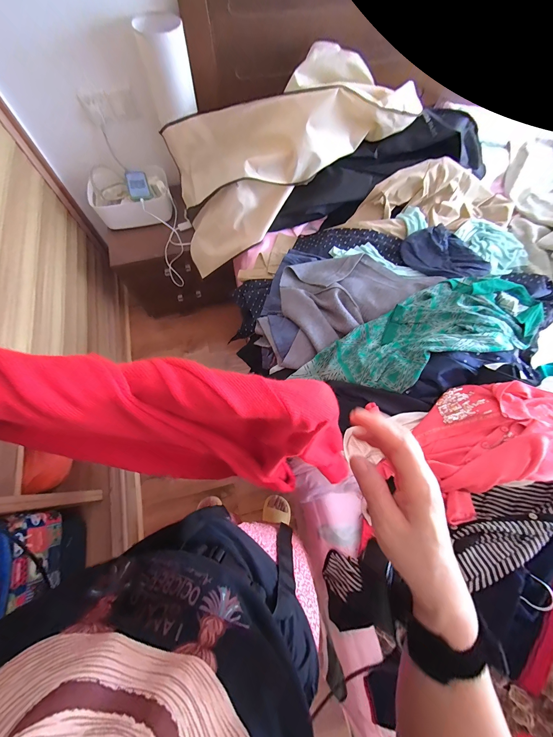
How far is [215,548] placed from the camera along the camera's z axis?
35.2 cm

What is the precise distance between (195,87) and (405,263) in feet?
2.932

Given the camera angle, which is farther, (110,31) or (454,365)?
(110,31)

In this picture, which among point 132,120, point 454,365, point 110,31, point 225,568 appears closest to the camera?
point 225,568

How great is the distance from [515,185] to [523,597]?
4.296ft

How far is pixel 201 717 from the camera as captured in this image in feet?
0.583

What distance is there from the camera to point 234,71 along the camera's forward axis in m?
0.880

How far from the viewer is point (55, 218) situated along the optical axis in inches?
40.75

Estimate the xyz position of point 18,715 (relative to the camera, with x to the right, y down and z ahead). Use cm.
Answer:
(-14.1, 19.1, 15.3)

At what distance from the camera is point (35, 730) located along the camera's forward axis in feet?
0.490

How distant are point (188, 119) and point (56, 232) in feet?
2.030

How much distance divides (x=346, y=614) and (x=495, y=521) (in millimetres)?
372

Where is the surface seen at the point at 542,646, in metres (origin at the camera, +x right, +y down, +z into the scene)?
(0.438, 0.458, 0.460)

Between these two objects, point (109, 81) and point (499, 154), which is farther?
point (499, 154)

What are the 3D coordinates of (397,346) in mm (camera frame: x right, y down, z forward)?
(312, -57, 720)

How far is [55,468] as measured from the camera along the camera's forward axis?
1.002 metres

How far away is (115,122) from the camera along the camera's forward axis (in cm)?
100.2

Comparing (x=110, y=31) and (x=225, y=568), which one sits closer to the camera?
(x=225, y=568)

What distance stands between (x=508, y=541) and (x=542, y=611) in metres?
0.101

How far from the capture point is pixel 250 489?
3.789 ft

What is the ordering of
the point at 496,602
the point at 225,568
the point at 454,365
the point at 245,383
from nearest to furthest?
the point at 245,383, the point at 225,568, the point at 496,602, the point at 454,365

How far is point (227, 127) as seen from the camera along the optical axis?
2.976ft

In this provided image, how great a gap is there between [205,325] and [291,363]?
0.822 meters
